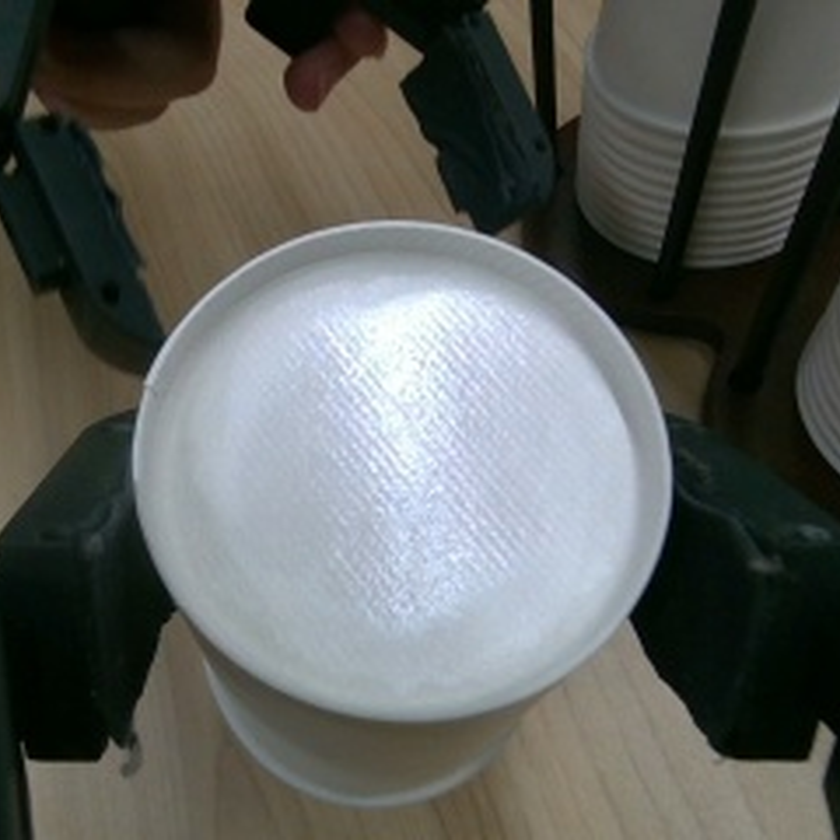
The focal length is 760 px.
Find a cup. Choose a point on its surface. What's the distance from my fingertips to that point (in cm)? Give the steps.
Where the fingertips would meet: at (387, 464), depth: about 11.2 cm
Cup: at (400, 509), depth: about 7.6 cm
Forward = object depth - fingertip depth = 7.6 - 11.2 = -3.6 cm
Right of the fingertips: about -0.1 cm
Down from the fingertips: about 0.2 cm
Total distance = sqrt(forward^2 + right^2 + down^2) = sqrt((-3.6)^2 + (-0.1)^2 + 0.2^2) = 3.6 cm
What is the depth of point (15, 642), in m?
0.069
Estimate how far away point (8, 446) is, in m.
0.266
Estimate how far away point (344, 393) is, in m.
0.082
